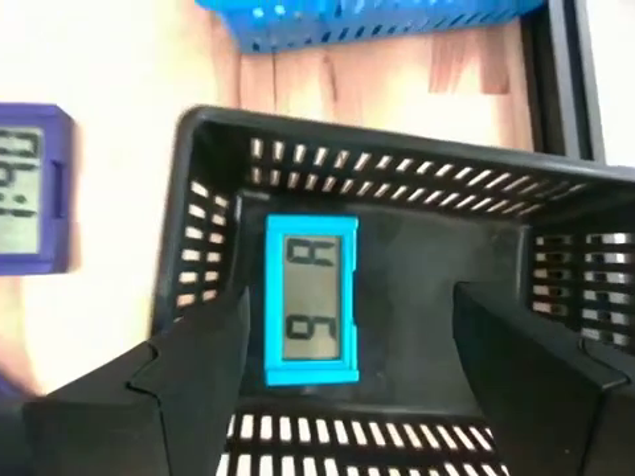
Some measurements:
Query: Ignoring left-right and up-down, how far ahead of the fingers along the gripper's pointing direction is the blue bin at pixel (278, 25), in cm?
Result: 7.0 cm
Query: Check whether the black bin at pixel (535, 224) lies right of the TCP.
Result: yep
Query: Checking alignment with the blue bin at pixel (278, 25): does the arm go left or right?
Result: left
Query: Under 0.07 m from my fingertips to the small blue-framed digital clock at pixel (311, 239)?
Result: yep
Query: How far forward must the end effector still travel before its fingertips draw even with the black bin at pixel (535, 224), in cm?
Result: 7.8 cm
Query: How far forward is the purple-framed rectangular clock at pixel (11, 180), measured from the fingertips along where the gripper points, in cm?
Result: 5.5 cm
